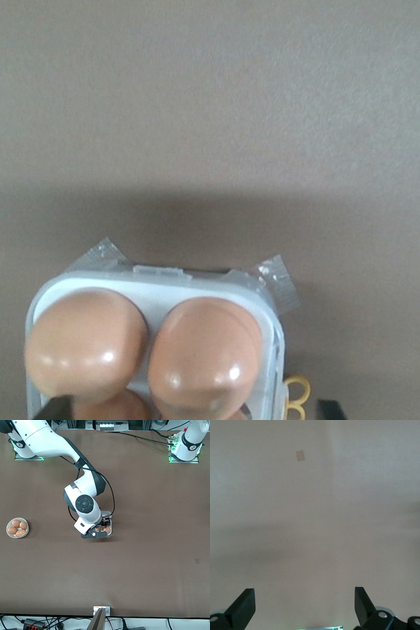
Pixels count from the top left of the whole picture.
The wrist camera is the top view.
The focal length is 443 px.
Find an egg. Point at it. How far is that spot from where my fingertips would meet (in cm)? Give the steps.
Where the fingertips would meet: at (198, 412), depth ≈ 16.4 cm
Egg: at (205, 359), depth ≈ 15.1 cm
Ahead = object depth − fingertip depth = 15.1 − 16.4 = -1.3 cm
Right of the fingertips ≈ 0.3 cm
Down from the fingertips ≈ -2.3 cm
Total distance = √(ahead² + right² + down²) = √((-1.3)² + 0.3² + (-2.3)²) = 2.7 cm
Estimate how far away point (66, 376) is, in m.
0.151
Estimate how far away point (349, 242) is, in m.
0.192
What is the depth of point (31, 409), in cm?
18.0
